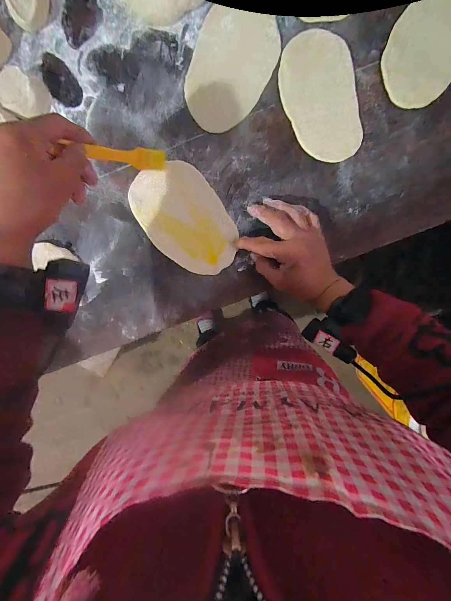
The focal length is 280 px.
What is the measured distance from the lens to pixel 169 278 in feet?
1.262

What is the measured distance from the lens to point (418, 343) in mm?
276

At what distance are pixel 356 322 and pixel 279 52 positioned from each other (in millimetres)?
341

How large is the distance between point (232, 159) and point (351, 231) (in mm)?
186

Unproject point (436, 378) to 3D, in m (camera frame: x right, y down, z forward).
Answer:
(0.197, 0.073, 0.258)

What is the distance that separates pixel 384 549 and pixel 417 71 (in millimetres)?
476

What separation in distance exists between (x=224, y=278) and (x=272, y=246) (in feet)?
0.271

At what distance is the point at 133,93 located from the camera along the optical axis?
1.150 feet

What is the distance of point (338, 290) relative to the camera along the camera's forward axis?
0.332 m

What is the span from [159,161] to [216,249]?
13.4 centimetres

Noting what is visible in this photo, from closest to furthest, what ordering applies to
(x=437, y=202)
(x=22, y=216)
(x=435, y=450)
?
1. (x=435, y=450)
2. (x=22, y=216)
3. (x=437, y=202)

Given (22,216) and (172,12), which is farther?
(172,12)

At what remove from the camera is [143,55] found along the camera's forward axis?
13.47 inches

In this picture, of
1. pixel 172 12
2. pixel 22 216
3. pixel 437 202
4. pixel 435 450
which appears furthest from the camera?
pixel 437 202

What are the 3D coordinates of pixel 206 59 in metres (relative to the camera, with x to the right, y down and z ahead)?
(-0.024, -0.301, 0.345)

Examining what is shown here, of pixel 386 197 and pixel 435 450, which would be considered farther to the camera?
pixel 386 197

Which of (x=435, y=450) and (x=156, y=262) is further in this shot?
(x=156, y=262)

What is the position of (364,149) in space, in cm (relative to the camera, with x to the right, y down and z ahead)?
(18.0, -19.6, 35.8)

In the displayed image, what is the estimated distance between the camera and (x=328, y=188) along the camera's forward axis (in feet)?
1.193

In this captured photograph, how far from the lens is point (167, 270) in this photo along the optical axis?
0.384m

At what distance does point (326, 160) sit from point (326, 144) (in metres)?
0.018

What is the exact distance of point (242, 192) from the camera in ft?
1.214

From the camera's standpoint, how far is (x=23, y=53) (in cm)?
34.5
